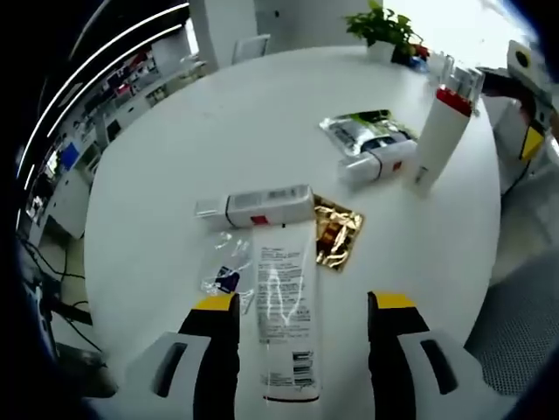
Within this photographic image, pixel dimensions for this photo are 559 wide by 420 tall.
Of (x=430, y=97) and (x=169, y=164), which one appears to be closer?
(x=169, y=164)

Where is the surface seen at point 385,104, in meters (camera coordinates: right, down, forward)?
(0.192, -0.242, 0.319)

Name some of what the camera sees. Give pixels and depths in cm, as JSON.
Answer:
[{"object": "white tube", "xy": [284, 306], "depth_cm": 12.2}, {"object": "round white table", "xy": [175, 131], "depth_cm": 33.1}, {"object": "gold sachet", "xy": [336, 234], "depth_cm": 17.2}, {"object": "tall white bottle", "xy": [444, 127], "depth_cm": 11.2}, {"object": "green-black sachet", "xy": [367, 131], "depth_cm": 25.3}, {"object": "small white bottle", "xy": [376, 164], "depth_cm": 18.4}]

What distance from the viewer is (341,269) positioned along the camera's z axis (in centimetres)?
15.6

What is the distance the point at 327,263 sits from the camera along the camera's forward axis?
0.159 meters

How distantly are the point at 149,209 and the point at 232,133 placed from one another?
187 millimetres

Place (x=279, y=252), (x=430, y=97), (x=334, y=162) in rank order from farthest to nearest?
(x=430, y=97) → (x=334, y=162) → (x=279, y=252)

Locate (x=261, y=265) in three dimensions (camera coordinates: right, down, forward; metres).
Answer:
(-0.031, 0.042, 0.150)

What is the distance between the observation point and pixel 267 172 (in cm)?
22.4

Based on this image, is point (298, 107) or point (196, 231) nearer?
point (196, 231)

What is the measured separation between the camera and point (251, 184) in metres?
0.216

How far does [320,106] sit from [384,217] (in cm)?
25.5

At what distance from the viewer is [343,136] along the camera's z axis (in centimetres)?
25.1

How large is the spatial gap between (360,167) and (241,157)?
161 millimetres

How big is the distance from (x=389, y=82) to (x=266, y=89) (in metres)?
0.379

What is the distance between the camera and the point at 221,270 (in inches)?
6.37

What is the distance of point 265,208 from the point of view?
0.162m

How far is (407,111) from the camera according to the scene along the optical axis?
30.5cm
